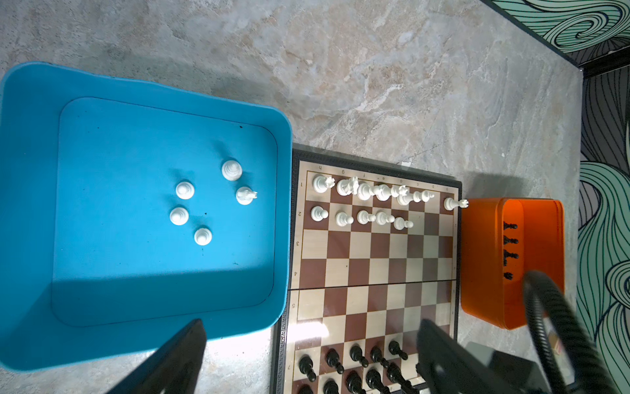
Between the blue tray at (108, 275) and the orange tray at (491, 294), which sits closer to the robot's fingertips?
The blue tray
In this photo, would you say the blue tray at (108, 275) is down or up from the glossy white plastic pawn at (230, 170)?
Down
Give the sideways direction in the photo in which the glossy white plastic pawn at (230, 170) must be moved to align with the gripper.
Right
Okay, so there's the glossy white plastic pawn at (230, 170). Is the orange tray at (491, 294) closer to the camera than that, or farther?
Farther
